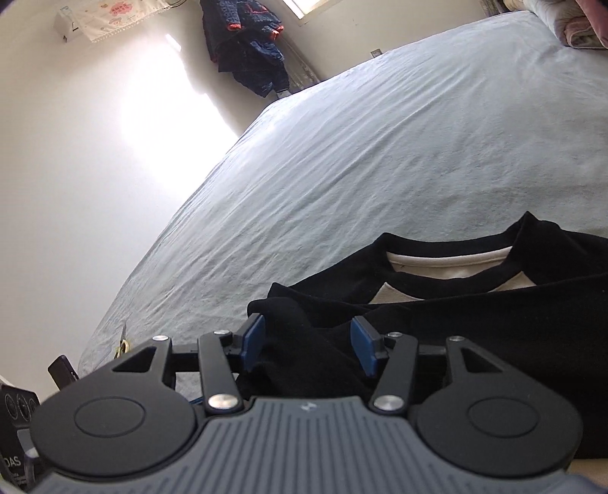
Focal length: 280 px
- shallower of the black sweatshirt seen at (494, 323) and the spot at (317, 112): the black sweatshirt seen at (494, 323)
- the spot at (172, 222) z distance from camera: 106.7 centimeters
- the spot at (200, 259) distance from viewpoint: 60.2 centimeters
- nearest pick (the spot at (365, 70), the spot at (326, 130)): the spot at (326, 130)
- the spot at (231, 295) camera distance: 42.4 centimeters
